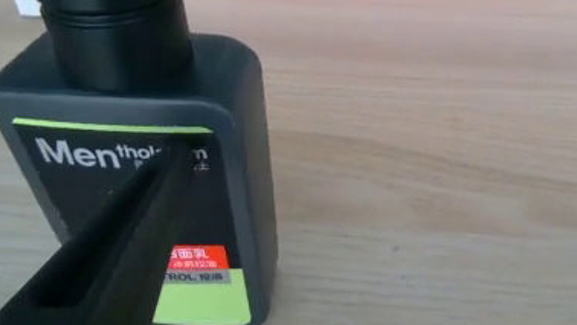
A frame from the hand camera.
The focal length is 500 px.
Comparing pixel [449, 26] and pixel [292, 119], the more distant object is pixel [449, 26].
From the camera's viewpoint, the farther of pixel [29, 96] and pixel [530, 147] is pixel [530, 147].
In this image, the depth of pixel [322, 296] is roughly 17.6 cm.
